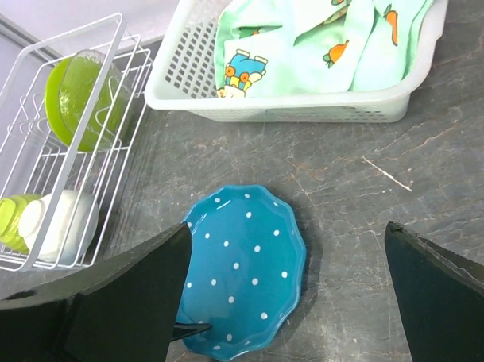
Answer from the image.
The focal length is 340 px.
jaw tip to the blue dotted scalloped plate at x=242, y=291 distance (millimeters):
260
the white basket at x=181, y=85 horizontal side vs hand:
left
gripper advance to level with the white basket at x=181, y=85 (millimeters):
324
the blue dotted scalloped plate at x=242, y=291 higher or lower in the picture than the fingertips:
lower
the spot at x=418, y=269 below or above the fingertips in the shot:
below
